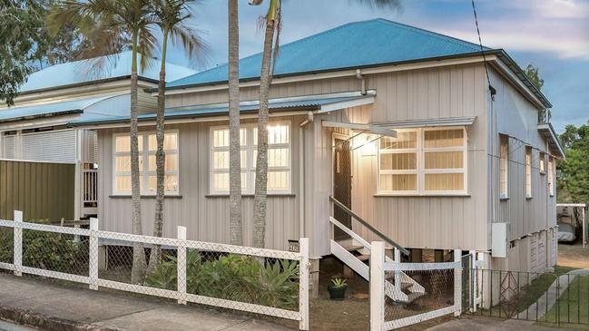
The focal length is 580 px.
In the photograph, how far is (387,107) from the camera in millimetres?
12867

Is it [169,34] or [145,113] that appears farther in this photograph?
[145,113]

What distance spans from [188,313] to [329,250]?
4.42 m

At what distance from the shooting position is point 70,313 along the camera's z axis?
765cm

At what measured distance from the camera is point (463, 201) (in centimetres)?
1209

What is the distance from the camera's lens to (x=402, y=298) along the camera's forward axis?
390 inches

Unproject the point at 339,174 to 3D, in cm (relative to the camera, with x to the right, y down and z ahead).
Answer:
(98, 20, 1255)

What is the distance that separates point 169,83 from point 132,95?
4.77 meters

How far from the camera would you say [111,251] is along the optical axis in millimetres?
14742

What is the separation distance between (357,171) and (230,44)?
4.51 meters

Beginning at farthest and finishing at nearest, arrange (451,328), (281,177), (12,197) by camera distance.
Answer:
1. (12,197)
2. (281,177)
3. (451,328)

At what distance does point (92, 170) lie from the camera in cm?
1596

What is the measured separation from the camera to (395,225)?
12.8 m

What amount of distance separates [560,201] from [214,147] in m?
31.3

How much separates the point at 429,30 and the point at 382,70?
2.53 meters

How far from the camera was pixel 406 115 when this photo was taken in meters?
12.6

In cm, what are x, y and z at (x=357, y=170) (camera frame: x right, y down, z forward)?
(142, 10, 1323)

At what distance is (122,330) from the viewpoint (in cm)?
686

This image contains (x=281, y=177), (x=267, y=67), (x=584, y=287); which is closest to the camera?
(x=267, y=67)

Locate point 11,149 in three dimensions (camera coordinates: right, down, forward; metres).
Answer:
(-8.64, -0.50, 17.81)

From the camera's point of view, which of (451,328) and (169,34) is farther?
(169,34)

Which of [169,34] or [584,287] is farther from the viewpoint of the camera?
[584,287]

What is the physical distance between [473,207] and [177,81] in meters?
9.13
